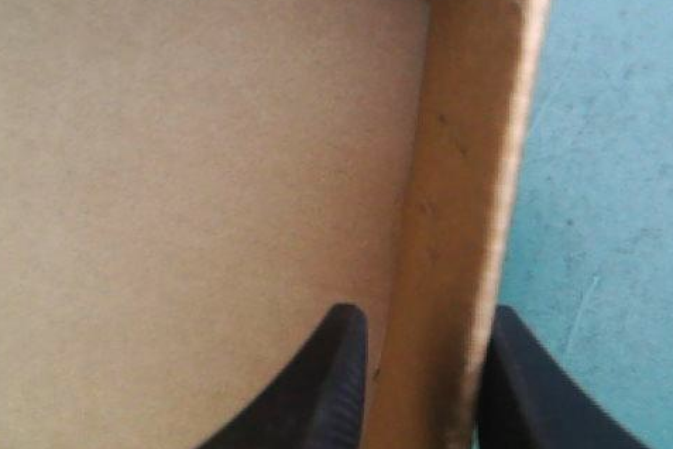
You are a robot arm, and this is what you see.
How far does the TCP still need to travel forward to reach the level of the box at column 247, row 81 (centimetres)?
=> 9.7 centimetres.
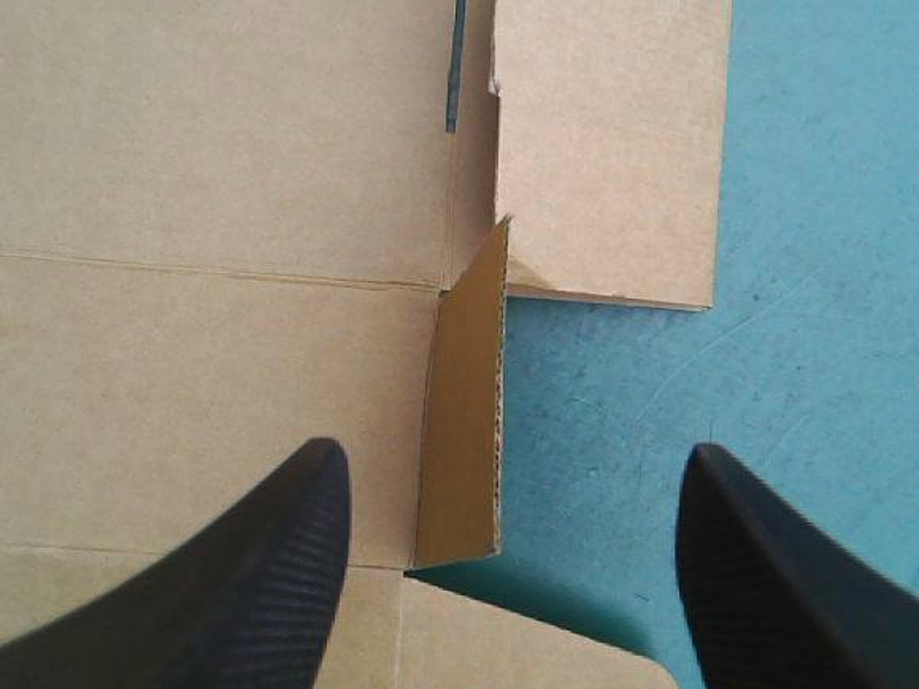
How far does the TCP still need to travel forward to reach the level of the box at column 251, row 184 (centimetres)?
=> 18.3 centimetres.
